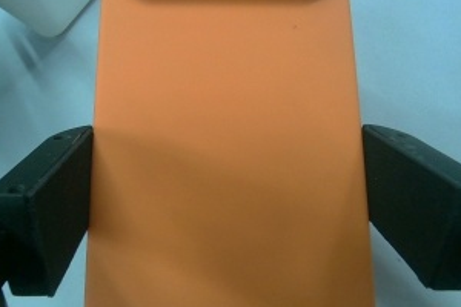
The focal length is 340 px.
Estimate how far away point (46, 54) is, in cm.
31.1
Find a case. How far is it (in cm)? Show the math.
Location: (226, 112)
Opposite edges: (94, 151), (360, 151)
Apparent span = 360 - 94 = 266 px
Real span ~ 7.1 cm
Distance = focal length * real span / apparent span = 340 * 7.1 / 266 = 9.1 cm
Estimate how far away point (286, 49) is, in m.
0.093
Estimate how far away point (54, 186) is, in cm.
6.9
